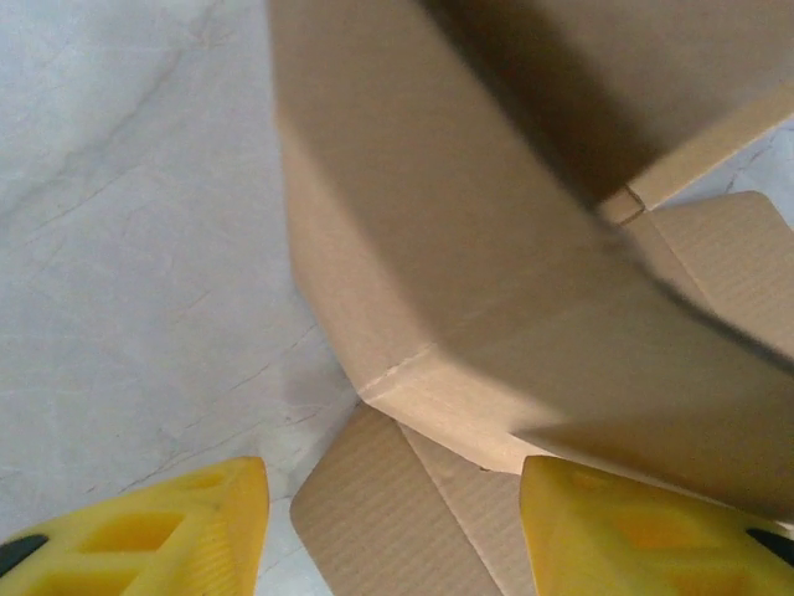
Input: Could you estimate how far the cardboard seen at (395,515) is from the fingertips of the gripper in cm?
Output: Looks like 8.8 centimetres.
